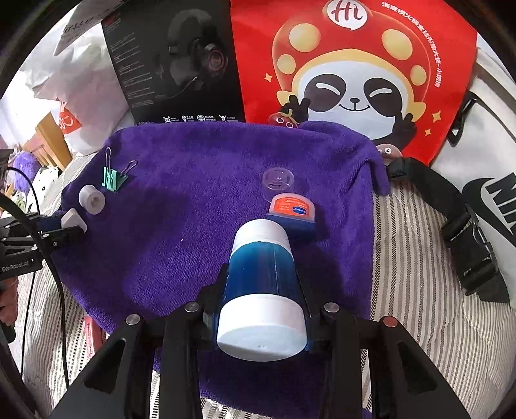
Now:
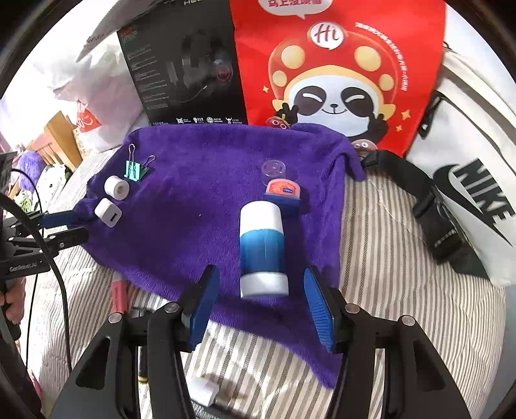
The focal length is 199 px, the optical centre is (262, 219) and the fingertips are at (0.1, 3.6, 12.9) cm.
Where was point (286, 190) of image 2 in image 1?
[298, 210]
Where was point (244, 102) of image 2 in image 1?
[241, 95]
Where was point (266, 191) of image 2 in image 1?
[270, 210]
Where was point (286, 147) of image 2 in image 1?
[293, 150]
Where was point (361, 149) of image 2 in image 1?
[384, 155]
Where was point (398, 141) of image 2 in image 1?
[425, 147]
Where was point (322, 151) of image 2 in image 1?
[339, 157]
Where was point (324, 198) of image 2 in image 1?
[344, 218]
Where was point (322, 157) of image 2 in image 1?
[341, 164]
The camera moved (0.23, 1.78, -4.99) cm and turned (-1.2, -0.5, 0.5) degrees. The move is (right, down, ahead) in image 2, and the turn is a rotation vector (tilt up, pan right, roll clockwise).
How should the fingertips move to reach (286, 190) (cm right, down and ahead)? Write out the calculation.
Same point in image 1: (298, 210)
Lens distortion: small
Corrected for the turn = (298, 210) rotated by (1.2, 0.5, -0.5) degrees = (300, 205)
Parallax in y = 205 - 190 = 15 px
Pixels from centre = 205 - 219 = -14 px
Depth = (focal length · move down - pixels from centre · move ahead) / parallax = (199 · 1.78 - (-14) · (-4.99)) / 15 = (354.22 - 69.86) / 15 = 284.36 / 15 = 19.0 cm
Right of the camera = (x - centre x) · depth / focal length = (286 - 262) · 19.0 / 199 = 2.3 cm
Down from the camera = (y - centre y) · depth / focal length = (190 - 219) · 19.0 / 199 = -2.8 cm
From the fingertips = (right, down, depth) - fingertips = (2.3, -2.8, 19.0) - (0.1, 3.6, 12.9) = (2.2, -6.4, 6.1) cm
Is that point where the fingertips would close? no
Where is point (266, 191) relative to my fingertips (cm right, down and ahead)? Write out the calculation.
Same point in image 1: (270, 210)
Lens distortion: small
Corrected for the turn = (270, 210) rotated by (1.2, 0.5, -0.5) degrees = (272, 206)
Parallax in y = 206 - 191 = 15 px
Pixels from centre = 206 - 219 = -13 px
Depth = (focal length · move down - pixels from centre · move ahead) / parallax = (199 · 1.78 - (-13) · (-4.99)) / 15 = (354.22 - 64.87) / 15 = 289.35 / 15 = 19.3 cm
Right of the camera = (x - centre x) · depth / focal length = (266 - 262) · 19.3 / 199 = 0.4 cm
Down from the camera = (y - centre y) · depth / focal length = (191 - 219) · 19.3 / 199 = -2.7 cm
From the fingertips = (right, down, depth) - fingertips = (0.4, -2.7, 19.3) - (0.1, 3.6, 12.9) = (0.3, -6.3, 6.4) cm
Is that point where the fingertips would close? no
